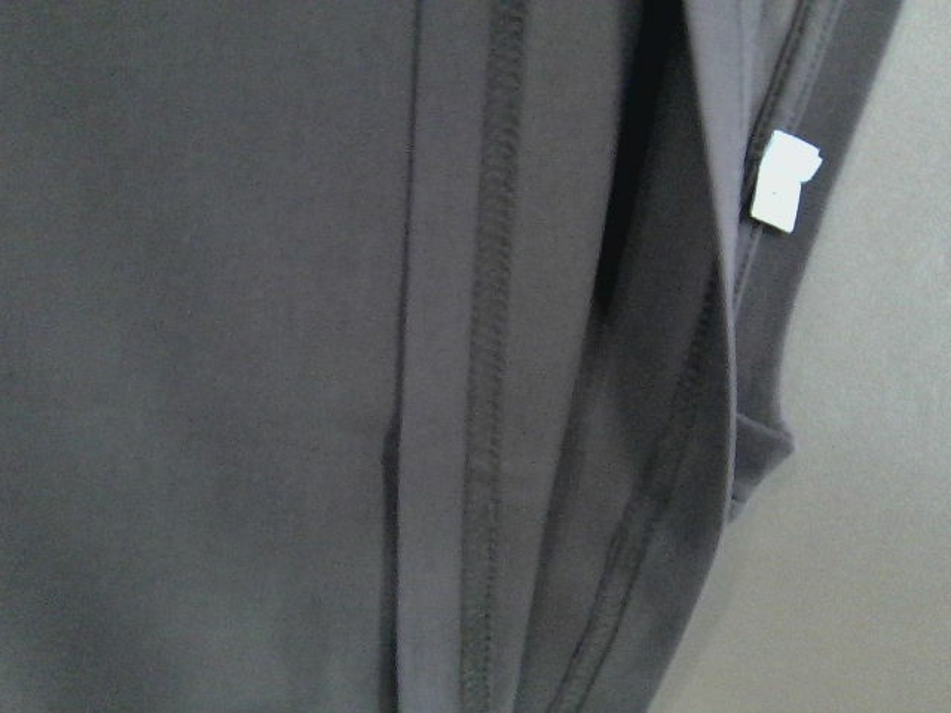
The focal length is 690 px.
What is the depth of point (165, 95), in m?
0.126
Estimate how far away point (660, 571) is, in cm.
15.8
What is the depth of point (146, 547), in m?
0.141
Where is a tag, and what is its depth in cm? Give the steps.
Position in the image: (782, 181)
Opposite edges: (763, 225), (799, 138)
Apparent size = sqrt((799 - 763)^2 + (225 - 138)^2) = 94 px
True size ≈ 2.0 cm
Depth = focal length * true size / apparent size = 690 * 2.0 / 94 = 14.7 cm
